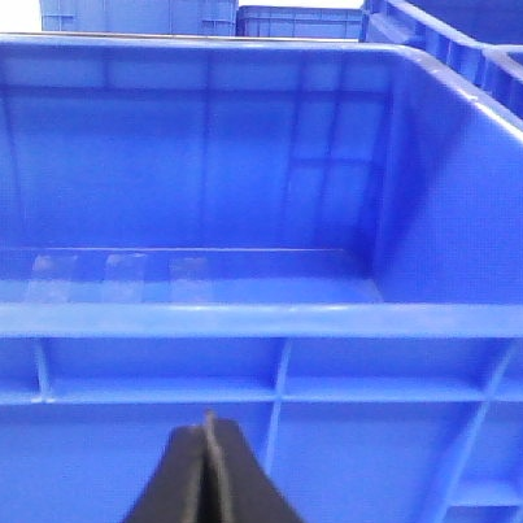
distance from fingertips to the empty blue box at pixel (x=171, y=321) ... 6 centimetres.
